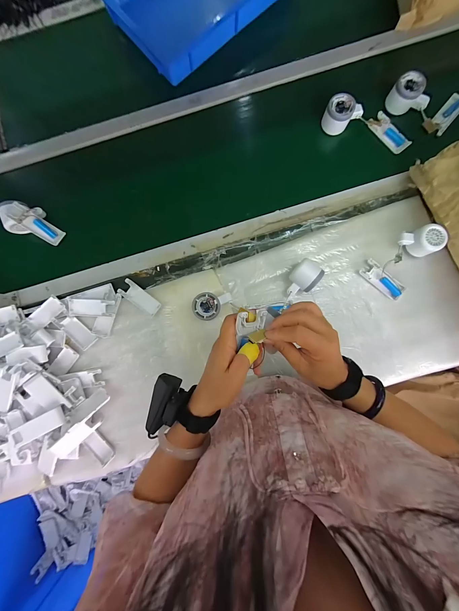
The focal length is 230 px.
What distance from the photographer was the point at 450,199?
0.453 m

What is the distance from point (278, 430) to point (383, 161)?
65.3 cm

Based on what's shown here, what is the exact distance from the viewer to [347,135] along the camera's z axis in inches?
22.47

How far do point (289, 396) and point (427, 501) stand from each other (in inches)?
6.37

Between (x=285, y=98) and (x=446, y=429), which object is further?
(x=446, y=429)

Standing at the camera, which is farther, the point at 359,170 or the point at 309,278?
the point at 359,170

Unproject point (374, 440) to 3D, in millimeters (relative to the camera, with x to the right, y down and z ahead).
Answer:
(151, 140, 244)

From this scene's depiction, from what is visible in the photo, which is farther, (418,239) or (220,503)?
(418,239)

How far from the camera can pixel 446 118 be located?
0.531 metres

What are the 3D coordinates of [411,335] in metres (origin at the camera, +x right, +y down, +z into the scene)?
(0.401, 0.066, 0.517)

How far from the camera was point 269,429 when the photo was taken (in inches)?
11.10

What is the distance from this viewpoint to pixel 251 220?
0.550 metres

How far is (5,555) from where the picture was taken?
64.4 cm

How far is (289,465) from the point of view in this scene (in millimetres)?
241

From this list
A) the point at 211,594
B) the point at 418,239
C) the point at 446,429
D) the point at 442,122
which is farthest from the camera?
the point at 446,429

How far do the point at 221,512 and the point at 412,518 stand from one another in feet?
0.523

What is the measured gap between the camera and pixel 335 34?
1.936 ft

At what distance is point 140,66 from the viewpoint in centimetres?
61.4

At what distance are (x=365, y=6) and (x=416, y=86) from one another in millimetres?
244

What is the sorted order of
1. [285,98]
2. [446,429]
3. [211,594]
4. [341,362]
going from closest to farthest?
[211,594] < [341,362] < [285,98] < [446,429]

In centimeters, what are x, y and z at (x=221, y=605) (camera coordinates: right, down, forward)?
(-0.5, 21.0, 16.4)

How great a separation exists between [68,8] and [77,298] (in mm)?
758

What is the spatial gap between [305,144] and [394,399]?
714 mm
